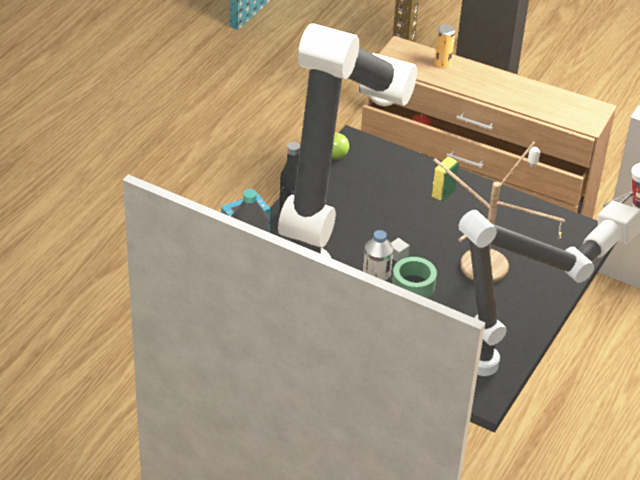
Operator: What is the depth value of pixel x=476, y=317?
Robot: I'd estimate 3.48 metres.
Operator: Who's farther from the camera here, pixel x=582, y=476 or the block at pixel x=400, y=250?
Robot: pixel x=582, y=476
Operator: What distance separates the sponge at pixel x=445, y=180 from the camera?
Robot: About 3.72 metres.
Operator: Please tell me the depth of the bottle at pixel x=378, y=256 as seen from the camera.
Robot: Close to 3.68 metres.
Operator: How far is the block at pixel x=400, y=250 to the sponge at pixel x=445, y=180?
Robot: They're about 0.21 metres apart.
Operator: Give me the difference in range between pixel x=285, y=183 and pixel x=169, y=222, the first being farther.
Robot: Around 0.59 metres deeper.
